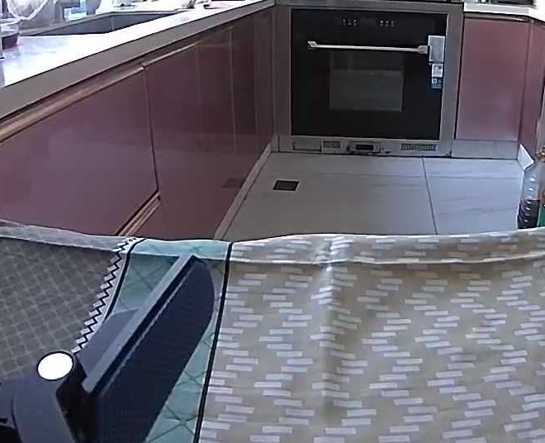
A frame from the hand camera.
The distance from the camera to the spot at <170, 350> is 103 millimeters.
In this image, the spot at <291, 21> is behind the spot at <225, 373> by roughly 1963 millimeters.
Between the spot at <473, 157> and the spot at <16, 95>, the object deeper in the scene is the spot at <473, 157>.
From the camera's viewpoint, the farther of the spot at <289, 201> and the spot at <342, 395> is the spot at <289, 201>.
